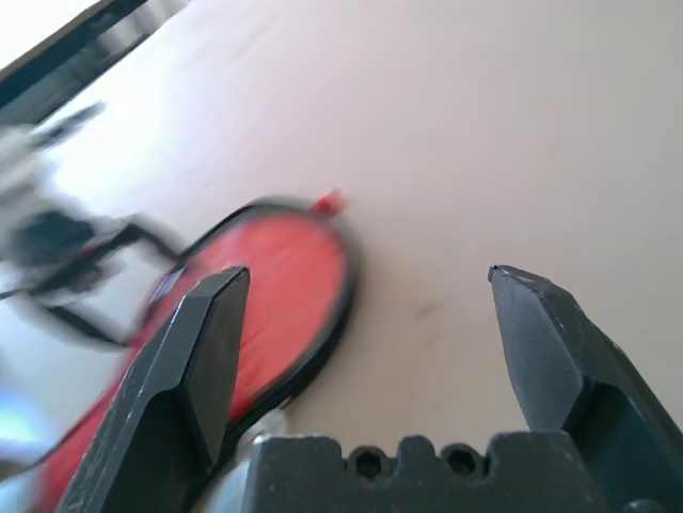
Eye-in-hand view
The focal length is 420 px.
**Determine the distance from point <175, 325> to point <634, 417>. Use inches.**
Approximately 3.4 inches.

**When you look at this photo, can you tell me which of the two, point <256, 497> or point <157, 355>, is positioned farther away from the camera that took it?**
Farther: point <157, 355>

**Estimate the distance from the camera to point <204, 438>. Use inches.**
3.3 inches.

**Let me know the depth of point <629, 389>. Use inches.**
It's about 2.8 inches away.

